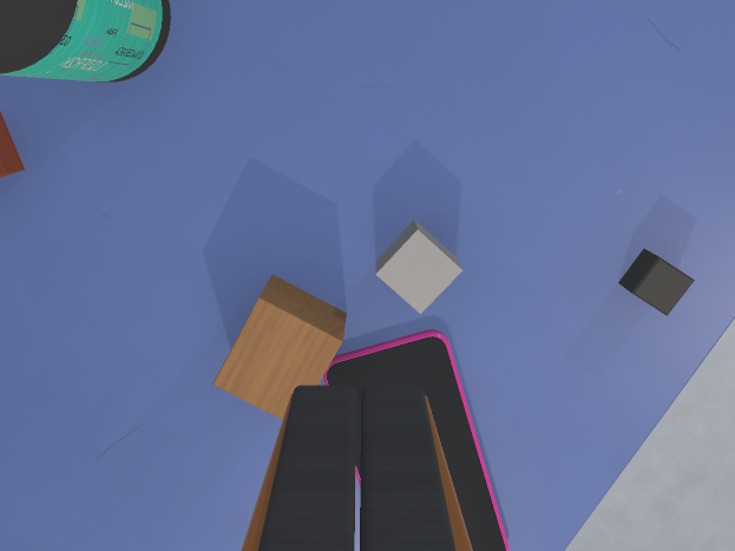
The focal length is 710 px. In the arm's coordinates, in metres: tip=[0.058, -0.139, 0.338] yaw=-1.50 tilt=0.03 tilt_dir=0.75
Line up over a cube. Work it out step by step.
Cube: at (418, 267)
Spot straight below the gripper: (371, 199)
Error right in the picture ≈ 0.024 m
Error up in the picture ≈ -0.030 m
Picture right, in the arm's axes = (cos(yaw), sin(yaw)) = (cos(-1.50), sin(-1.50)) = (0.071, -0.997)
Picture up, in the arm's axes = (-sin(yaw), cos(yaw)) = (0.997, 0.071)
Move = error right × picture right + error up × picture up = 0.024 × (0.071, -0.997) + (-0.030) × (0.997, 0.071) = (-0.028, -0.026) m
Target = tip + move = (0.058, -0.139) + (-0.028, -0.026) = (0.030, -0.165) m
Length of the move = √((-0.028)² + (-0.026)²) = 0.038 m
Already lined up (within 0.02 m)? 0.038 ≥ 0.02, so no
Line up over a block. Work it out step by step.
Block: at (281, 347)
Spot straight below the gripper: (371, 199)
Error right in the picture ≈ -0.044 m
Error up in the picture ≈ -0.068 m
Picture right, in the arm's axes = (cos(yaw), sin(yaw)) = (cos(-1.50), sin(-1.50)) = (0.071, -0.997)
Picture up, in the arm's axes = (-sin(yaw), cos(yaw)) = (0.997, 0.071)
Move = error right × picture right + error up × picture up = -0.044 × (0.071, -0.997) + (-0.068) × (0.997, 0.071) = (-0.071, 0.039) m
Target = tip + move = (0.058, -0.139) + (-0.071, 0.039) = (-0.013, -0.100) m
Length of the move = √((-0.071)² + 0.039²) = 0.081 m
Already lined up (within 0.02 m)? 0.081 ≥ 0.02, so no
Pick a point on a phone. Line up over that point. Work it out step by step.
Phone: at (450, 412)
Spot straight below the gripper: (371, 199)
Error right in the picture ≈ 0.046 m
Error up in the picture ≈ -0.120 m
Picture right, in the arm's axes = (cos(yaw), sin(yaw)) = (cos(-1.50), sin(-1.50)) = (0.071, -0.997)
Picture up, in the arm's axes = (-sin(yaw), cos(yaw)) = (0.997, 0.071)
Move = error right × picture right + error up × picture up = 0.046 × (0.071, -0.997) + (-0.120) × (0.997, 0.071) = (-0.116, -0.054) m
Target = tip + move = (0.058, -0.139) + (-0.116, -0.054) = (-0.058, -0.193) m
Length of the move = √((-0.116)² + (-0.054)²) = 0.128 m
Already lined up (within 0.02 m)? 0.128 ≥ 0.02, so no
